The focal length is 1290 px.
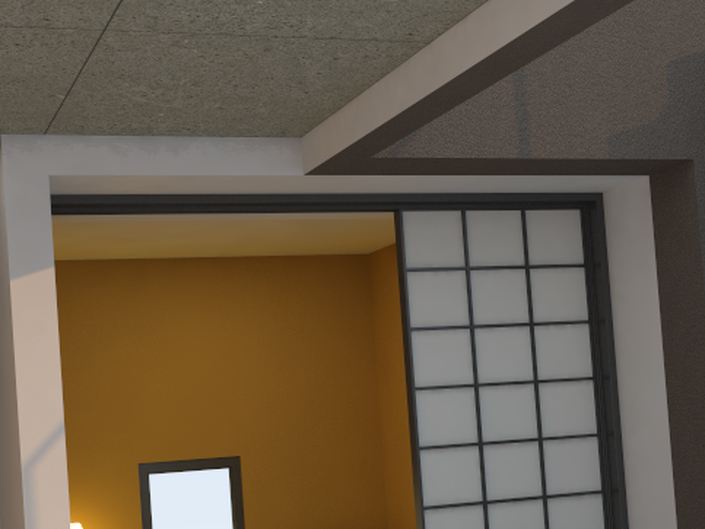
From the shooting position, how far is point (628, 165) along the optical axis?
212 inches

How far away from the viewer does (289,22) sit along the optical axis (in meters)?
3.67

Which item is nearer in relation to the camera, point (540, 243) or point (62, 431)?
point (62, 431)

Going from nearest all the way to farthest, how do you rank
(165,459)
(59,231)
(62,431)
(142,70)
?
(142,70) → (62,431) → (59,231) → (165,459)

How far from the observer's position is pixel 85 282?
25.8ft

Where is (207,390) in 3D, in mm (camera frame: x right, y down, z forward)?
(-908, 793, 8035)

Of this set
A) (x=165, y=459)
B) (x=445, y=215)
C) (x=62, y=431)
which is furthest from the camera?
(x=165, y=459)

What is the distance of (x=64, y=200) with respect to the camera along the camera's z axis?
199 inches

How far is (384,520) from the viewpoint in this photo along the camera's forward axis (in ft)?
27.4

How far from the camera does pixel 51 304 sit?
15.2 ft

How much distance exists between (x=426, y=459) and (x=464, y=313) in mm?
674

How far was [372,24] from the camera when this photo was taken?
12.3 feet

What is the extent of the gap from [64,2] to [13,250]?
1.47 metres

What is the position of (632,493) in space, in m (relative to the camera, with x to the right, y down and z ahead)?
(1.25, 1.02, 5.75)

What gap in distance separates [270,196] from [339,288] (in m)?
3.12

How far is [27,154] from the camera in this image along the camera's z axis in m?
4.67

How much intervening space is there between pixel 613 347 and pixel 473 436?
30.6 inches

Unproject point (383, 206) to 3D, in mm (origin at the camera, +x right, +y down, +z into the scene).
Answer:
(131, -246, 5649)

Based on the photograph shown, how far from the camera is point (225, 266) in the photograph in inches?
323

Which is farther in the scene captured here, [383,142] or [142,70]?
[383,142]

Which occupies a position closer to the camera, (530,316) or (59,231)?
(530,316)

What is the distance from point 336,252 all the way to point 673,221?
10.6ft

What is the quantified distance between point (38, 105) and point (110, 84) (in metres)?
0.33
